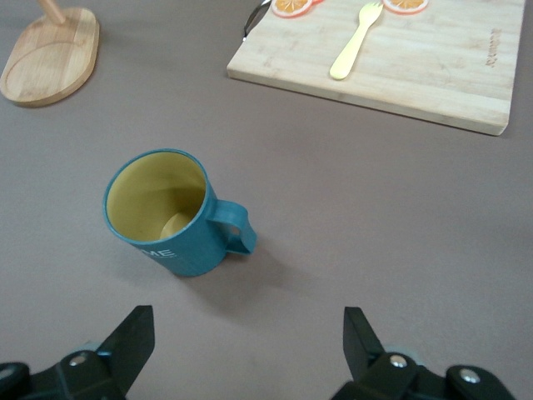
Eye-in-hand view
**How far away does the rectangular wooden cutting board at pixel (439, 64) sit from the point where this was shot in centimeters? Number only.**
37.8

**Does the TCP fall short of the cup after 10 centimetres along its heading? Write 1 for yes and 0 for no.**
1

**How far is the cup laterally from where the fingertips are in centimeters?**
left: 9.2

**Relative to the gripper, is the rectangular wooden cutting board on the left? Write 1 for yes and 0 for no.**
0

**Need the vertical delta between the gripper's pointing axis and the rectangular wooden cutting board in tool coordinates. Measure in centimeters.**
up: 20.7

